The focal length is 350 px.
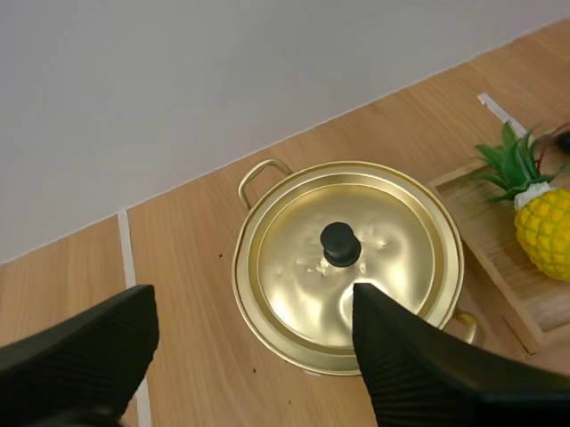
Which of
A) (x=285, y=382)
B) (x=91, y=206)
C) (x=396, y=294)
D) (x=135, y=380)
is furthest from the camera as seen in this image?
(x=91, y=206)

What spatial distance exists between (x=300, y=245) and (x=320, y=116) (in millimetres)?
209

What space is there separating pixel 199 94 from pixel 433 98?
271 mm

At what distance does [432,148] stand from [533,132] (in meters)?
0.102

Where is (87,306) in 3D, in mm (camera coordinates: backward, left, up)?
(-377, 221, -108)

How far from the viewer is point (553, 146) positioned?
1.092 ft

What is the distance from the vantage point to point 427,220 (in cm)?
26.2

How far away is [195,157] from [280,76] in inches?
5.34

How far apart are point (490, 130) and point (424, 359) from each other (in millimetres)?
379

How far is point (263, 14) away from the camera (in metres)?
0.303

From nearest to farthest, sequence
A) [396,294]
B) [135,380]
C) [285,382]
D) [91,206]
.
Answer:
[135,380] → [396,294] → [285,382] → [91,206]

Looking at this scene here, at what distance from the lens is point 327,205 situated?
0.291m

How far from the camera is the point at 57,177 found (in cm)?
36.2

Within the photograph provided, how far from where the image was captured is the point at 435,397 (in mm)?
61

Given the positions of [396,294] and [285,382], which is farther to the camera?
[285,382]

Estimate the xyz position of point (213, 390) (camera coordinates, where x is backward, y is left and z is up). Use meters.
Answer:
(-0.302, 0.066, -0.160)

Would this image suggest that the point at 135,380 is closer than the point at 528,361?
Yes

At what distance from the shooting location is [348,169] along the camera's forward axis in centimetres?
29.9

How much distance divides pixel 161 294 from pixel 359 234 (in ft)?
0.733

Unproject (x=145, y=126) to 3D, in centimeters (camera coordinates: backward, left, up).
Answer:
(-35.2, 14.6, 8.3)

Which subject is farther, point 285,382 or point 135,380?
point 285,382

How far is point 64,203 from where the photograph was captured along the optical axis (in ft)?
1.291

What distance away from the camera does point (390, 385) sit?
0.267 ft
